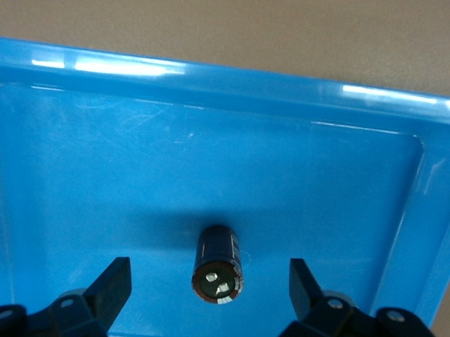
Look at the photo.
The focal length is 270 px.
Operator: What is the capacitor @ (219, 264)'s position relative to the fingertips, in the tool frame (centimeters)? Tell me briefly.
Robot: 0.6 centimeters right, 1.0 centimeters up and 0.9 centimeters back in the gripper frame.
